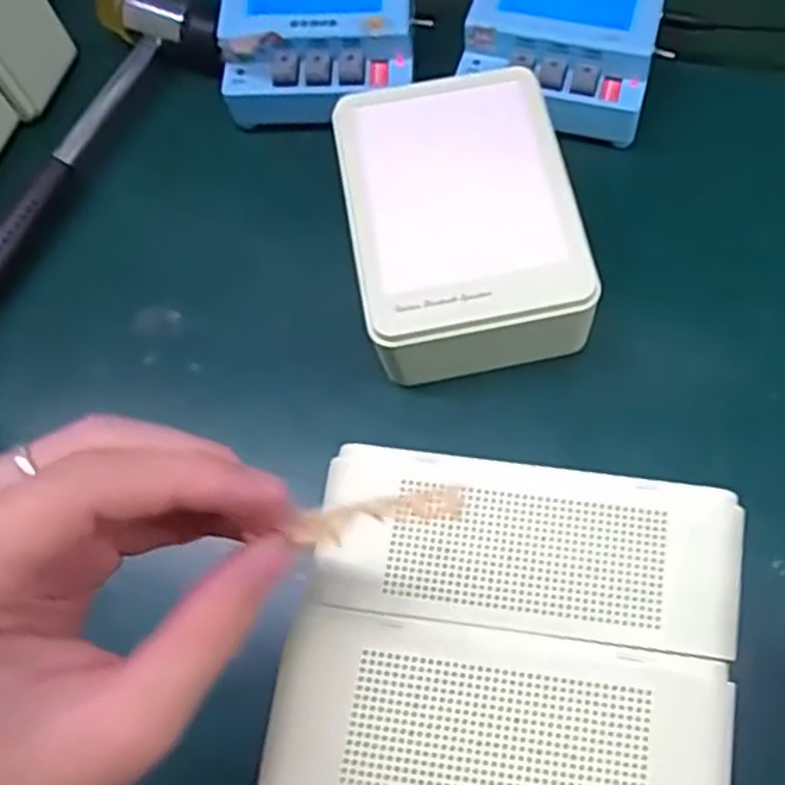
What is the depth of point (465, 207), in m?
0.358
